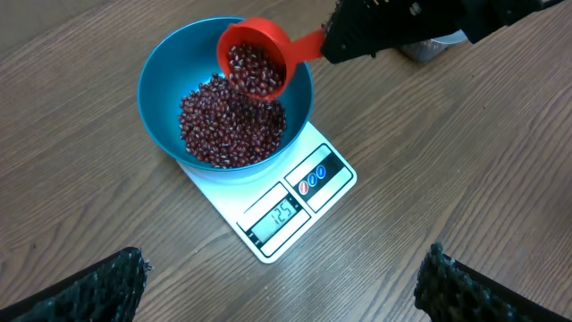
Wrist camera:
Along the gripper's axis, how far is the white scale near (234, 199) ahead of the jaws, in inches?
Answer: about 7.9 inches
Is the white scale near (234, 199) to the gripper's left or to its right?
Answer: left
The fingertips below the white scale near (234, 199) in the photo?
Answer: yes
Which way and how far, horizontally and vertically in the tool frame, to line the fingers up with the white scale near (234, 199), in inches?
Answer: left 2.3 inches / down 4.2 inches
